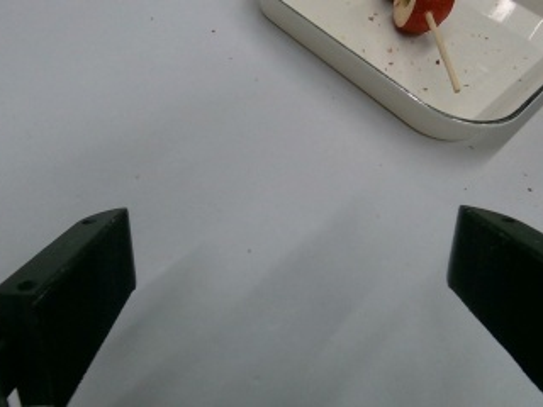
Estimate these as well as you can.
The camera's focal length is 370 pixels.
Find the depth of pixel (138, 302).
114 mm.

What's the spatial distance between pixel (431, 316) and pixel (335, 182)?
58 mm.

Which one is closer to the lens, pixel (335, 182) or pixel (431, 316), in this image?
Pixel (431, 316).

Tell me the distance between the camera and pixel (95, 143).
142 mm.

Quick check: how far is pixel (95, 143) from pixel (112, 172)?
16 mm.

Farther one, pixel (112, 172) or pixel (492, 167)?
Pixel (492, 167).

